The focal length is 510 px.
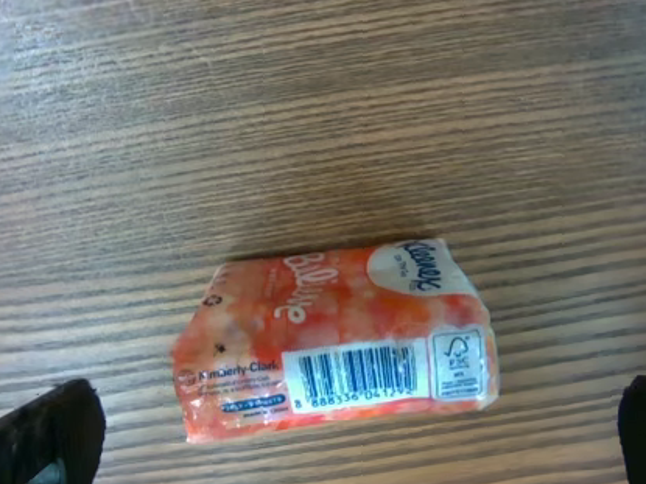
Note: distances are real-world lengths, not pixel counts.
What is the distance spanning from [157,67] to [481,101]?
0.304ft

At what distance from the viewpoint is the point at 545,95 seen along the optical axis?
0.142 metres

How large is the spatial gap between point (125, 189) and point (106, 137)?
16mm

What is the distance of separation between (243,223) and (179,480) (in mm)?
108

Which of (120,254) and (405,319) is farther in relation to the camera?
(120,254)

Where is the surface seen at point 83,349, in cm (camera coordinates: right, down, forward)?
(-8.1, 3.6, 17.8)

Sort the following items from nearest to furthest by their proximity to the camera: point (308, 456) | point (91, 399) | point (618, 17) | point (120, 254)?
point (91, 399), point (618, 17), point (120, 254), point (308, 456)

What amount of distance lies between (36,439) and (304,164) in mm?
97

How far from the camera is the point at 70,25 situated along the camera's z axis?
14.1 cm

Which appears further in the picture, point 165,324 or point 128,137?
point 165,324

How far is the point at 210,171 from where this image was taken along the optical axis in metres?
0.154

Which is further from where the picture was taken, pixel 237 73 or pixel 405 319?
pixel 237 73

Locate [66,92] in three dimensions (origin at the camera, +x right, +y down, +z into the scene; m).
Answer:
(-0.072, -0.042, 0.148)

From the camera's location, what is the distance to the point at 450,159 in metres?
0.150

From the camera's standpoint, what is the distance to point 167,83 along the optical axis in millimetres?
146

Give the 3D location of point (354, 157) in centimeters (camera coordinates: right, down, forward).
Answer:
(1.0, -2.5, 15.1)

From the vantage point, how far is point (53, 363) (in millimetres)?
181

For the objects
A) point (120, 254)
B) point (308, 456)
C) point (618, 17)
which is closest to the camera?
point (618, 17)

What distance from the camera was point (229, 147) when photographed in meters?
0.151

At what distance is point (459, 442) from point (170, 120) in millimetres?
152

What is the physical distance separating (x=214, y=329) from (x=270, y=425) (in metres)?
0.026

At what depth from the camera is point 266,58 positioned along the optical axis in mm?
142

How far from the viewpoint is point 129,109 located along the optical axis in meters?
0.149
